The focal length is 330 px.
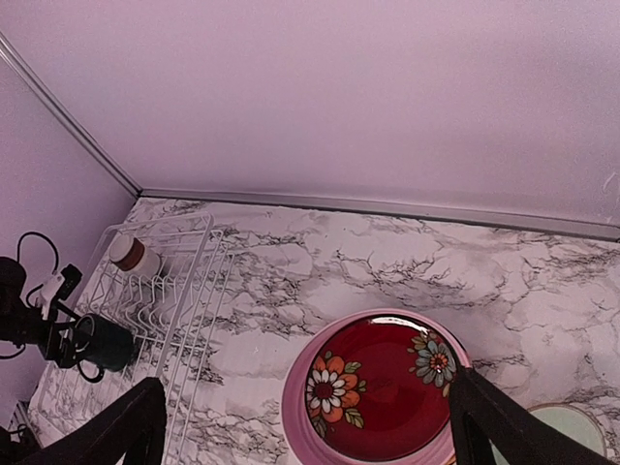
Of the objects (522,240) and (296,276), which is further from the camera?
(296,276)

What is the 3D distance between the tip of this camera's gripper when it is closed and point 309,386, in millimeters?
263

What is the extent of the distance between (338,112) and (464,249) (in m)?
0.251

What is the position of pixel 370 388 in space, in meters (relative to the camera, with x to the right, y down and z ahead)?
(0.070, 0.164, 0.314)

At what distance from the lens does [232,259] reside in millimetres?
583

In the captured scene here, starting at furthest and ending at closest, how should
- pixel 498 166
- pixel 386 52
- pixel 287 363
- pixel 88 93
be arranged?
pixel 88 93, pixel 287 363, pixel 498 166, pixel 386 52

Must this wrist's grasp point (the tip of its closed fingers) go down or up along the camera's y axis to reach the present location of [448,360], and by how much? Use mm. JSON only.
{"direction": "down", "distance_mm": 79}

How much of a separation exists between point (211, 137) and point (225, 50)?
0.204 metres

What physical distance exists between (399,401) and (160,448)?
0.898 feet

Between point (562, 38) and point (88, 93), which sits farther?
point (88, 93)

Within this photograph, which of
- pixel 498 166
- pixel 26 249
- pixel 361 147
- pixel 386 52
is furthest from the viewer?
pixel 26 249

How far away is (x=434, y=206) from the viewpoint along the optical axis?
19.16 inches

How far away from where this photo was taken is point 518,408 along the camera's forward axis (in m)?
0.065

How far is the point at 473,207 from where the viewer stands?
45.4 cm

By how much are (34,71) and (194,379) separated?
0.826m

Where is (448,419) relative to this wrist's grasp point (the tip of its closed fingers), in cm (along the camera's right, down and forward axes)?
(13.1, 12.2, 15.8)

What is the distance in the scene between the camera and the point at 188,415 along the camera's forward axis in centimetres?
43.0

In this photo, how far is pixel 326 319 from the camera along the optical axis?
17.54 inches

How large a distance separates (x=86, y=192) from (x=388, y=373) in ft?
2.878

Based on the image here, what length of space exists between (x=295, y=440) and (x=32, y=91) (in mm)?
953

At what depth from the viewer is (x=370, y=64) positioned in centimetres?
33.9

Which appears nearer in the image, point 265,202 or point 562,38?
point 562,38

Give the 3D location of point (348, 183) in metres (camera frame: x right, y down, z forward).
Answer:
(0.075, -0.075, 0.537)

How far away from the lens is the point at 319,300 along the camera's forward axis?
0.466m

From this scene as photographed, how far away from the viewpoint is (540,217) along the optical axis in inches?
15.56

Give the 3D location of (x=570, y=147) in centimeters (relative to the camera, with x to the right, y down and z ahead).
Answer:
(31.4, -9.7, 29.6)

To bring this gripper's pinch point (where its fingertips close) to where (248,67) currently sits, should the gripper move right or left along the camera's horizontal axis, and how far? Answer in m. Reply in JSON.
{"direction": "left", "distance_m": 0.074}
